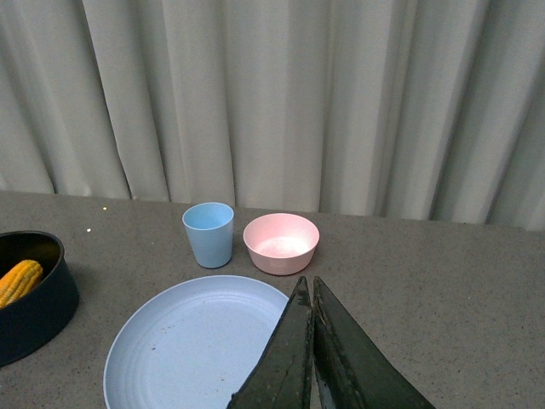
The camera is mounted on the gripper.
depth of point (348, 248)
(1) 124.3 cm (2) 57.9 cm (3) 27.0 cm
=> 2
Report the depth value at the pot at (30, 298).
(1) 20.1 cm (2) 38.0 cm
=> 2
Which of these two is further from the camera: the plate at (192, 342), point (4, 250)?
(1) the plate at (192, 342) (2) point (4, 250)
=> 2
What's the camera depth reading for point (222, 166)?
(1) 31.2 cm (2) 65.9 cm (3) 7.0 cm (4) 14.8 cm
=> 2
